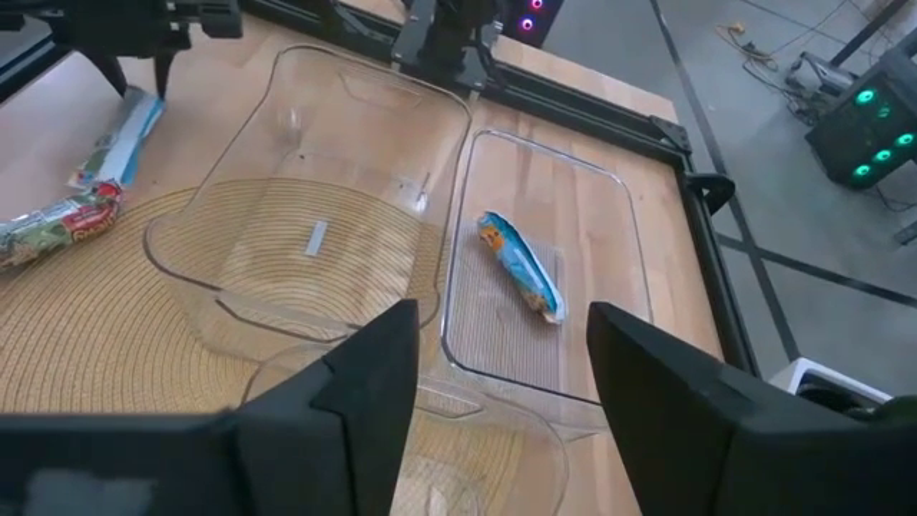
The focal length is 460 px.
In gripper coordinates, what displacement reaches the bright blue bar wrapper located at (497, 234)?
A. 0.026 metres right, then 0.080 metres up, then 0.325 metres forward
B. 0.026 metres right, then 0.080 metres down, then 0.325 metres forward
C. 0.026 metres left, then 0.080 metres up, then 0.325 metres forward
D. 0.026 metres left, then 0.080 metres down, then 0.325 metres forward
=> B. 0.026 metres right, then 0.080 metres down, then 0.325 metres forward
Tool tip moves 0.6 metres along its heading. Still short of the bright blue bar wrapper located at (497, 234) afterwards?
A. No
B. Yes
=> A. No
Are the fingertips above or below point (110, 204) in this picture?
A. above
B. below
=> B. below
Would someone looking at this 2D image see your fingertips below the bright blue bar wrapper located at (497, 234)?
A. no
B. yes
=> B. yes
